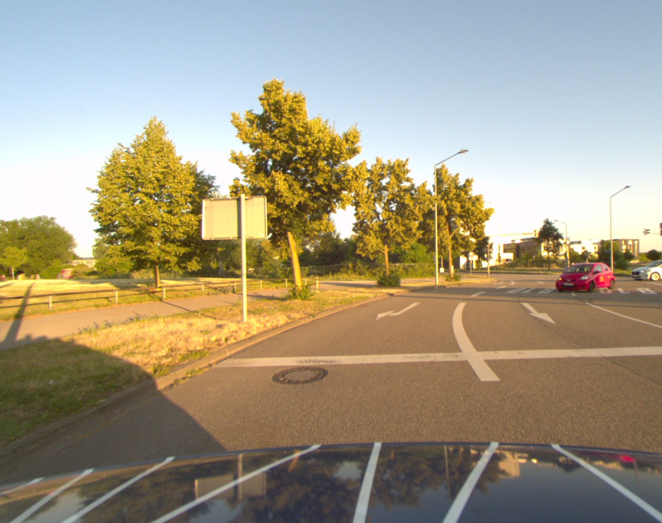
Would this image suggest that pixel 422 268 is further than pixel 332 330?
Yes

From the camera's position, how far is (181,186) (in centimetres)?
1852

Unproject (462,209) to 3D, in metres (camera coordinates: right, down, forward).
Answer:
(11.71, -4.57, 29.18)

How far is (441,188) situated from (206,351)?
89.8 ft

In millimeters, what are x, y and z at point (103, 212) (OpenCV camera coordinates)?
(-9936, -2161, 17127)

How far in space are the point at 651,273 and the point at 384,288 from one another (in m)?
20.3

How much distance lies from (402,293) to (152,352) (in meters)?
14.7

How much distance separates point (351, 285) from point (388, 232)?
18.6ft

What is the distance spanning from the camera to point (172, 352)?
276 inches

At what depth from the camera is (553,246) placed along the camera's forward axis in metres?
69.7

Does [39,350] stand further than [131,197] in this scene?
No

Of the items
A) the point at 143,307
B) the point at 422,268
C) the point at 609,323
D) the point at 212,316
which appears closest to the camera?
the point at 609,323

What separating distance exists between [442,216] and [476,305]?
17.5 metres

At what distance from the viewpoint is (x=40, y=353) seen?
7693 mm

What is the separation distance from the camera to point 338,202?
15.6 meters

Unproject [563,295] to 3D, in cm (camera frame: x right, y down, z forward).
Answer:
(1091, 155, 1470)

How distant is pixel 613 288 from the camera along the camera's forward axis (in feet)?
55.2

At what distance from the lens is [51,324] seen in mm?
11526

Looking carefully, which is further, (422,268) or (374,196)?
(422,268)

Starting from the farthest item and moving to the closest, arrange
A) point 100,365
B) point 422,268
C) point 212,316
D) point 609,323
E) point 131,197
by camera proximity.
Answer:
1. point 422,268
2. point 131,197
3. point 212,316
4. point 609,323
5. point 100,365

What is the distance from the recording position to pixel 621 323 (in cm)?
744

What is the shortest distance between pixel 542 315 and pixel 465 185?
21906 mm

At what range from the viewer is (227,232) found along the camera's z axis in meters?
9.66
